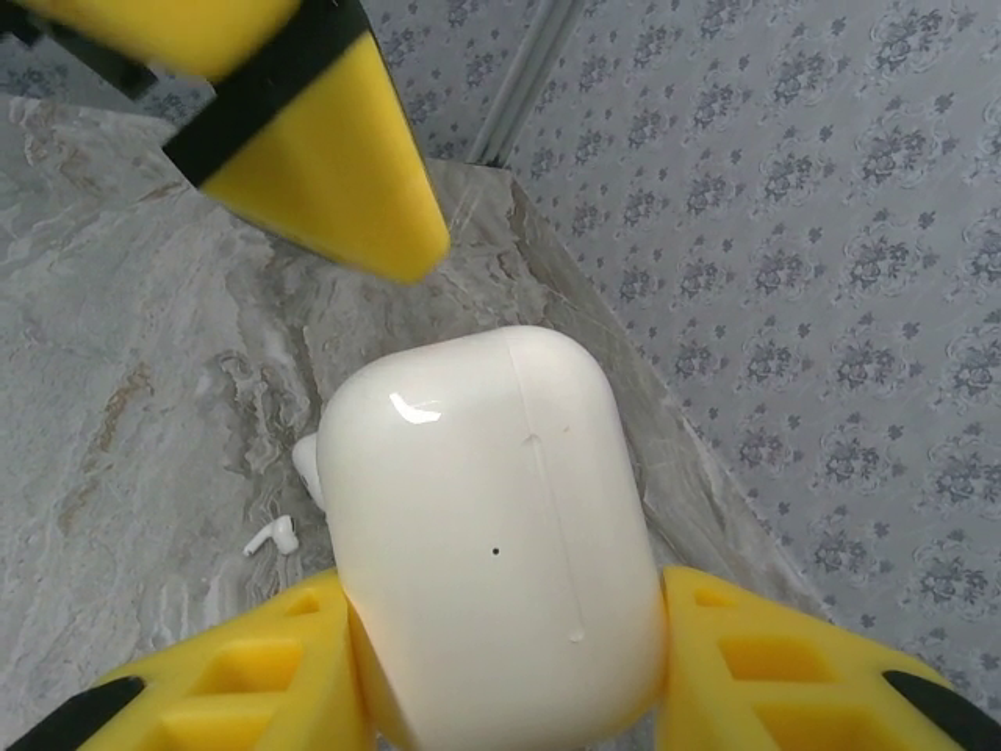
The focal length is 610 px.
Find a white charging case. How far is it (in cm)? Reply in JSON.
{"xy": [502, 579], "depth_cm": 7.9}
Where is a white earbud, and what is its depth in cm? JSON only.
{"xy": [279, 531], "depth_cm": 36.1}
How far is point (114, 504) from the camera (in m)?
0.34
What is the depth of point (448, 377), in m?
0.09
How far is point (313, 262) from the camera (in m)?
0.55
